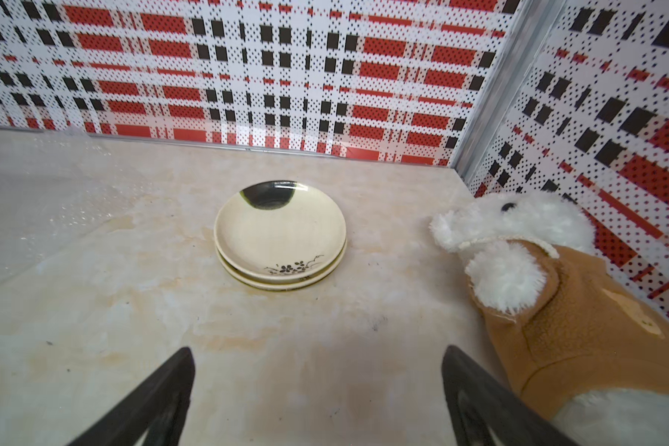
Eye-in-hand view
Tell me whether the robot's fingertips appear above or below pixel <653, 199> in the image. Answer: In the image, the robot's fingertips are below pixel <653, 199>.
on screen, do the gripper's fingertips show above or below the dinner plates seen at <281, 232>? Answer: In the 2D image, the gripper's fingertips are below the dinner plates seen at <281, 232>.
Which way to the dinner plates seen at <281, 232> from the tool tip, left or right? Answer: From what I can see, left.
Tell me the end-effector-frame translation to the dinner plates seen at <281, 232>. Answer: Go 0.042 m to the left, 0.068 m down and 0.217 m forward.
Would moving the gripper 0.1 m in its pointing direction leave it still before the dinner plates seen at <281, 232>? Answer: yes
